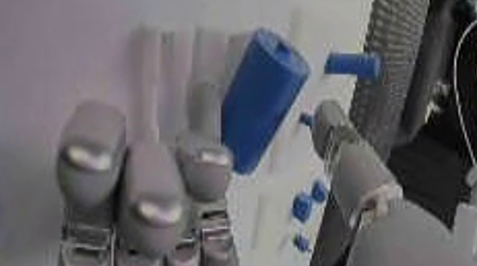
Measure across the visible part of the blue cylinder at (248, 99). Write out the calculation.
Real span ≈ 3.3 cm
Edges: (227, 89), (283, 116)
Span in the image = √((283 − 227)² + (116 − 89)²) = 62 px
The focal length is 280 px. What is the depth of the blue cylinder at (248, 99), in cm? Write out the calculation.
Distance from the camera = focal length × real span ÷ span in the image = 280 × 3.3 ÷ 62 = 14.9 cm
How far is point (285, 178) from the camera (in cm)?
25.9
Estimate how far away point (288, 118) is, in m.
0.222
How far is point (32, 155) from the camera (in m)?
0.093
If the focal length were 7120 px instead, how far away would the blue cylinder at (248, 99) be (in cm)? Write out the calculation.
Distance from the camera = focal length × real span ÷ span in the image = 7120 × 3.3 ÷ 62 = 379.0 cm
